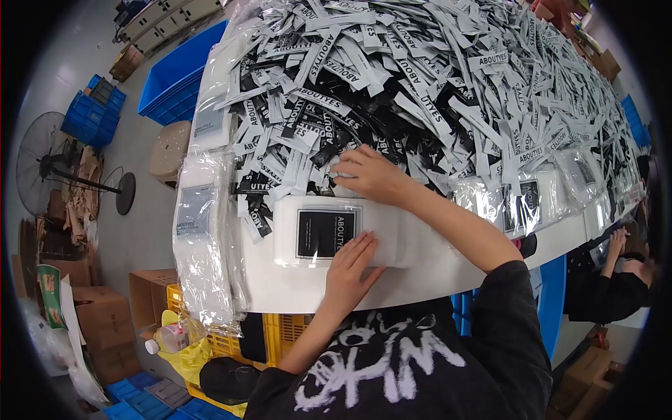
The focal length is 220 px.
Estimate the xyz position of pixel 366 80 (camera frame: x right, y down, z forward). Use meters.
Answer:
(0.046, -0.197, 0.281)

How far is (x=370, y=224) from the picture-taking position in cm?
36.3

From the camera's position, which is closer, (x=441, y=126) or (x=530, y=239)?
(x=441, y=126)

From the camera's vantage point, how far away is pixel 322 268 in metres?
0.40

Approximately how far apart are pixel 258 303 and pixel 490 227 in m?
0.44

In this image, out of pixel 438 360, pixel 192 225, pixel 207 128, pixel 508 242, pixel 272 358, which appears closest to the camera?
pixel 438 360

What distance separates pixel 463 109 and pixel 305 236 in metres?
0.35

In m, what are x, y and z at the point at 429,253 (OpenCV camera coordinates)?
(0.167, 0.076, 0.354)

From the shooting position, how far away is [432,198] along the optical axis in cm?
28.9

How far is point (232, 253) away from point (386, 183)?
30.8cm

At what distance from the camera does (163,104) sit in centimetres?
75.5

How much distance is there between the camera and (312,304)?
38.9 centimetres

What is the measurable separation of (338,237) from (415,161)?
7.65 inches

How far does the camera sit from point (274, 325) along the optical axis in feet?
1.46

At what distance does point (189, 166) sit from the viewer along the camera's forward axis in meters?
0.35

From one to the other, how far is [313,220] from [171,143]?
3.014ft

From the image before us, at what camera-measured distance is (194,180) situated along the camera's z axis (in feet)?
1.13

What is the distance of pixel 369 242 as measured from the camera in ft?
1.14

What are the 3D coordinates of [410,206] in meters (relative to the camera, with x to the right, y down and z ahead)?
(0.108, -0.005, 0.302)

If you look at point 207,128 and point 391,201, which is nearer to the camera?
point 391,201

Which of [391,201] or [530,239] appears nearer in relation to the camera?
[391,201]

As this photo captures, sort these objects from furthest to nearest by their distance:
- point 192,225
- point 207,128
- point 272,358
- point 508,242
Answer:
point 272,358 → point 207,128 → point 192,225 → point 508,242

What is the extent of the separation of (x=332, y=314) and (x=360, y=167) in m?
0.24
